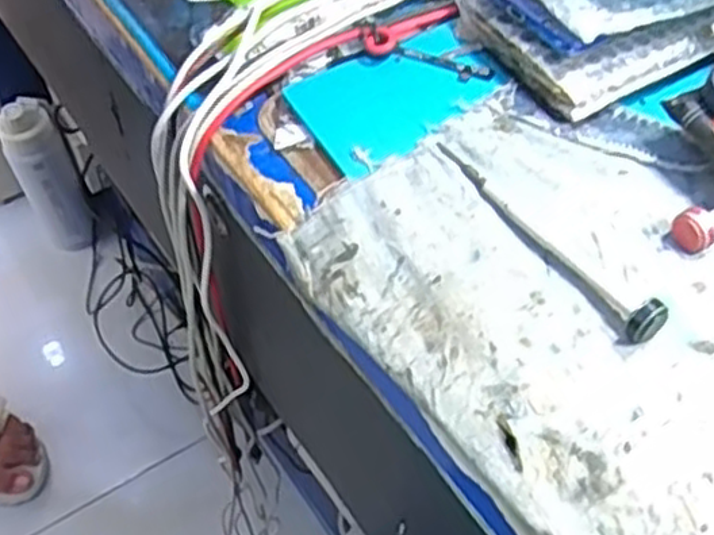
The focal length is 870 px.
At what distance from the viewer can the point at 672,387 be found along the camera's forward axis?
322 mm

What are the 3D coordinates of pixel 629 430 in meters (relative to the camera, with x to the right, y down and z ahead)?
(0.097, 0.058, 0.310)

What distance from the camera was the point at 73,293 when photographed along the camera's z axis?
1.428m

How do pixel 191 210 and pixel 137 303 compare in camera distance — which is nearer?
pixel 191 210

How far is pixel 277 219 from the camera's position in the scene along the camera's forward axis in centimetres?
38.5

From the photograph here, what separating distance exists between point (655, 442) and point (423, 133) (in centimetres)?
16.9

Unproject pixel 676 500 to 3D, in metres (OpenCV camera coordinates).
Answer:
(0.109, 0.079, 0.294)

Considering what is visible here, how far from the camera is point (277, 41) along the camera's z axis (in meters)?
0.441

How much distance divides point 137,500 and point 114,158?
0.472 metres

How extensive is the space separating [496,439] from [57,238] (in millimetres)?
1215

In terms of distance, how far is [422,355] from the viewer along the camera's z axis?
0.332m

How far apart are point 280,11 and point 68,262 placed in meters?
1.080

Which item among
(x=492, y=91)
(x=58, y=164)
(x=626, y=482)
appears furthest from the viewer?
(x=58, y=164)

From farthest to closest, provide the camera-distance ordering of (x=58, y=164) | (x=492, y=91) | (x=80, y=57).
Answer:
(x=58, y=164) > (x=80, y=57) > (x=492, y=91)

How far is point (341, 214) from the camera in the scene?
0.369 m

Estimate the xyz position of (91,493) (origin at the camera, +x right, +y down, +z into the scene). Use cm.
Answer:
(-35.2, 30.0, 114.8)

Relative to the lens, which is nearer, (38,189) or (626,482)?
(626,482)

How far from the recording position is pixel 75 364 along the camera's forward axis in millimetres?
1405

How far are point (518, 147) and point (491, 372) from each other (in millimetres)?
115

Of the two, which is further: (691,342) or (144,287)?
(144,287)

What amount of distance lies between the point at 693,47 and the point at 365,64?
154mm

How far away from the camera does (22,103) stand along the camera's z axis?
1.216m

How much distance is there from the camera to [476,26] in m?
0.433
